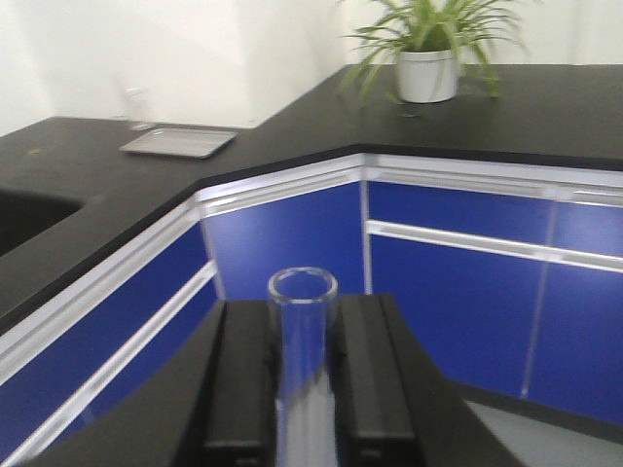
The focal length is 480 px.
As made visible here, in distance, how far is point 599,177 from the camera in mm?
883

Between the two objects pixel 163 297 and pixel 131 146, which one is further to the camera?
pixel 131 146

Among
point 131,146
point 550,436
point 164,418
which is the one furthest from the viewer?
point 550,436

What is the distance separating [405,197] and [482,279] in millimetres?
260

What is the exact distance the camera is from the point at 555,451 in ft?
3.982

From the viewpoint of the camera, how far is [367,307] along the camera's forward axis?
0.108m

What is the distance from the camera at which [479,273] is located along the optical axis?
43.41 inches

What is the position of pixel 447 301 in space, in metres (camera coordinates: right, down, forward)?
(0.357, 0.219, 1.180)

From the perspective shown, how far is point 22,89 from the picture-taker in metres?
1.365

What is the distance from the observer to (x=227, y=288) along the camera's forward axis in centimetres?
111.5

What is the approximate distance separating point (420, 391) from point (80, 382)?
82.4cm

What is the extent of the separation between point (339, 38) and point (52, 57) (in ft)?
2.902

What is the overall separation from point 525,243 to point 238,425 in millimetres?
1060

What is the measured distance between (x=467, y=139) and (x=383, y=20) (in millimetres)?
426

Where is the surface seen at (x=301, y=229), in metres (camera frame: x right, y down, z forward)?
(0.000, 0.040, 1.111)

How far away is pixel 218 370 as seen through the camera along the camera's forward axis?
9.1 cm

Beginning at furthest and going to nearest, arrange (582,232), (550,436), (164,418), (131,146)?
(550,436)
(131,146)
(582,232)
(164,418)

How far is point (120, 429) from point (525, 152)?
3.167 feet

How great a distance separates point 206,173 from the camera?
967 millimetres

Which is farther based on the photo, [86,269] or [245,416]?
[86,269]

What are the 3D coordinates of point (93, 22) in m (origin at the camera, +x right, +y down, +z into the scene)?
(-0.525, -0.479, 1.224)

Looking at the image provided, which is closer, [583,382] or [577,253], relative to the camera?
[577,253]

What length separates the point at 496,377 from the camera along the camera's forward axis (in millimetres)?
1237
